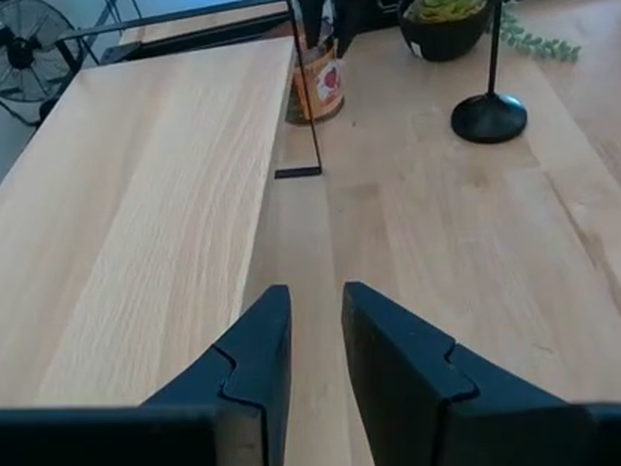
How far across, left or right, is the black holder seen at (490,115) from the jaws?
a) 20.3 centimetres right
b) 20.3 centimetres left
a
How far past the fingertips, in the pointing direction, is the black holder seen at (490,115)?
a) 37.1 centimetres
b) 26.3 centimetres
a
